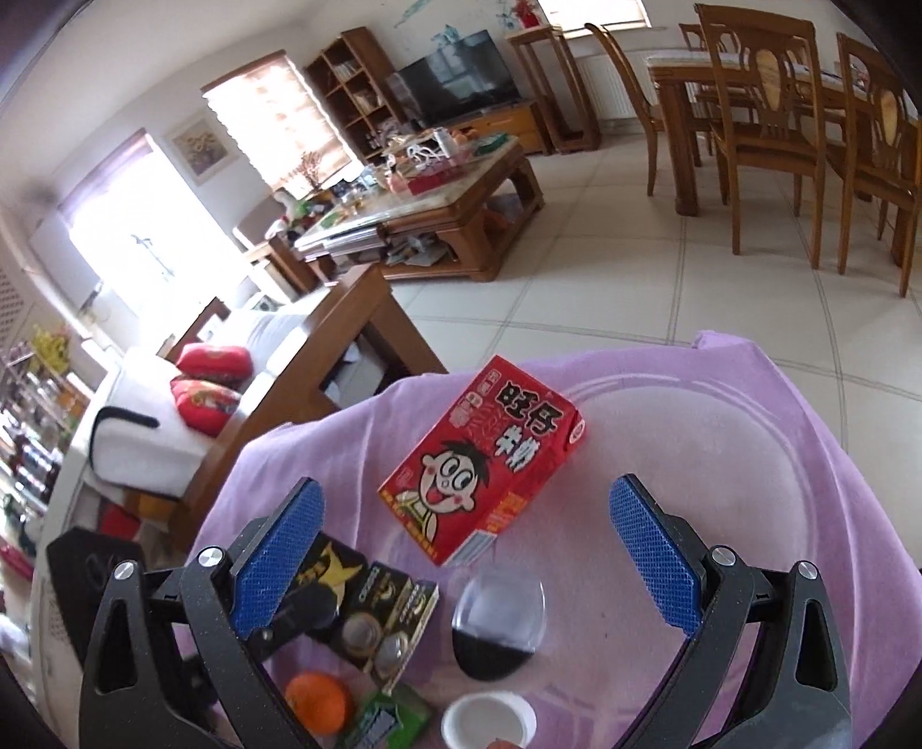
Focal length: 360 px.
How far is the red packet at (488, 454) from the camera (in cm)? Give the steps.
Real size ≈ 8.9 cm
Endpoints: (416, 539), (547, 387)
Size in the image = √((547 − 416)² + (539 − 387)²) = 201 px
Depth = focal length × real size ÷ size in the image = 360 × 8.9 ÷ 201 = 15.9 cm
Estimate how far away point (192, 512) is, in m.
0.584
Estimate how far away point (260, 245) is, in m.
2.417
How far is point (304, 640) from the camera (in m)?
0.164
